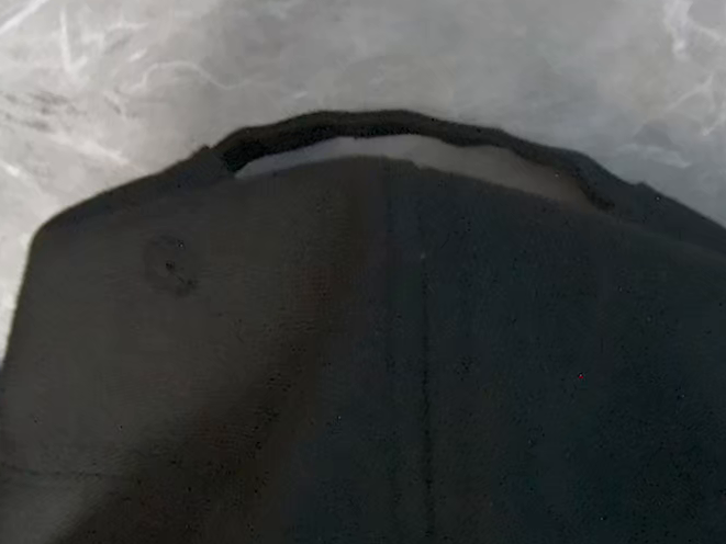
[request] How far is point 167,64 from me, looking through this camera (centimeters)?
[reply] ~18.6 cm.
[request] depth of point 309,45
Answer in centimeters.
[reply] ~17.6 cm.
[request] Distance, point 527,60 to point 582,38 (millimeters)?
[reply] ~13 mm.
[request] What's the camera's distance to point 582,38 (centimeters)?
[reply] ~16.0 cm.
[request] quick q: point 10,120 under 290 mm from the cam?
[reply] Yep.
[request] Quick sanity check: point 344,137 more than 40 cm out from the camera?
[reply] Nope.
